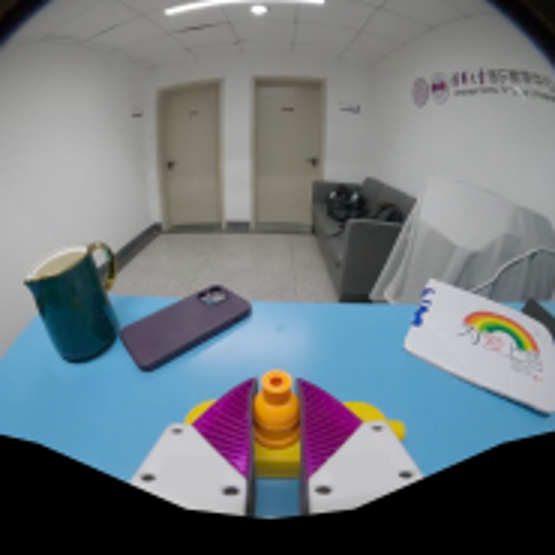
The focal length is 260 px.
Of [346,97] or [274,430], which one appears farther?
[346,97]

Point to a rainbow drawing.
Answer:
[493, 346]

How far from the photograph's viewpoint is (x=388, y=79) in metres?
2.179

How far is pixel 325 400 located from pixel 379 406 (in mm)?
136

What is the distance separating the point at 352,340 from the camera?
302 millimetres

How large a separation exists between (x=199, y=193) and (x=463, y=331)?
357.5 centimetres

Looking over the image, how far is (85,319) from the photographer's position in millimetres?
224

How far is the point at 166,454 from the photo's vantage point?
0.071m

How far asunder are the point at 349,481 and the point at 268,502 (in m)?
0.127

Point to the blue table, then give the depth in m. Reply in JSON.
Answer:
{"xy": [115, 397], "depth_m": 0.203}

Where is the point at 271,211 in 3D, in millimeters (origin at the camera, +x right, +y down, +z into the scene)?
(-79, -903, 3518)

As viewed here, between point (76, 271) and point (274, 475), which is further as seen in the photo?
point (76, 271)

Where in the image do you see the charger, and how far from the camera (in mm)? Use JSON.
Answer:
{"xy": [280, 415], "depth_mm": 128}

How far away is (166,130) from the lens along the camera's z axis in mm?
2964

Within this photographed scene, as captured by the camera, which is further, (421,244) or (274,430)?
(421,244)

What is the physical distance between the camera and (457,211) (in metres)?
0.732

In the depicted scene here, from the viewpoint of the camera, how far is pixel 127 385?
22.0 centimetres

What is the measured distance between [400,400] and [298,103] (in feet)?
11.812

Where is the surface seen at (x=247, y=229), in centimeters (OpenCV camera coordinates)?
(-39.5, -63.8, 343.1)

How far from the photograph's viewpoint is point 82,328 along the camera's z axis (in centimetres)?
22.1
